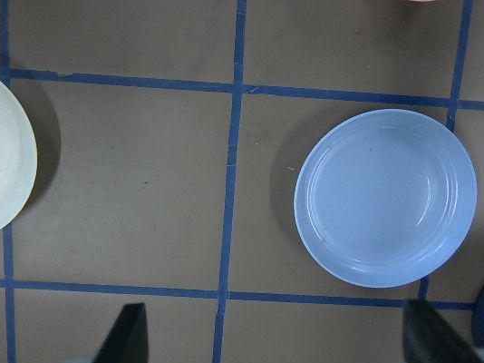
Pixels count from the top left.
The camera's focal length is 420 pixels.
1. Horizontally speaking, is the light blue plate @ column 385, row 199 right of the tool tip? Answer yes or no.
yes
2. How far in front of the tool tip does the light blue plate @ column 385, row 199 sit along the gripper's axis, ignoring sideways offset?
about 31.7 cm
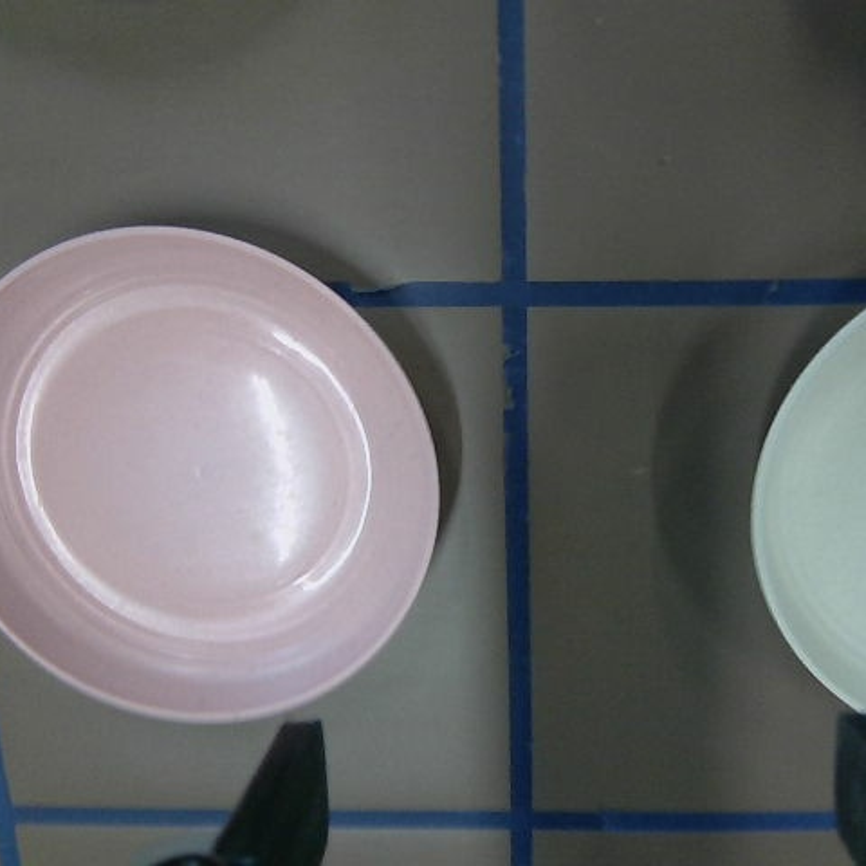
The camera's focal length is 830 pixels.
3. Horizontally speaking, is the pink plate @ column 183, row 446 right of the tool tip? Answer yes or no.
no
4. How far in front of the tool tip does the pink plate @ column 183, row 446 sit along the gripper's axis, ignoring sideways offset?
about 17.5 cm
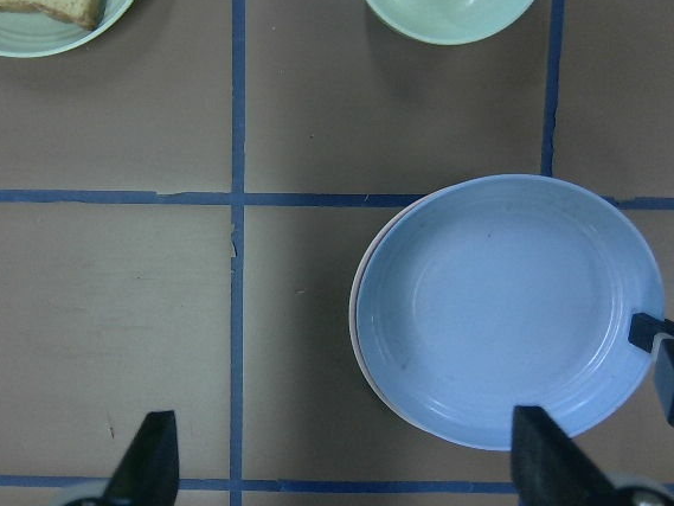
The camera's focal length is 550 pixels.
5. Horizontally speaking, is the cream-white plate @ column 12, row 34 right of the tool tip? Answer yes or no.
no
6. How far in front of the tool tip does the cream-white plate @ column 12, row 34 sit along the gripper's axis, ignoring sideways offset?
about 27.1 cm
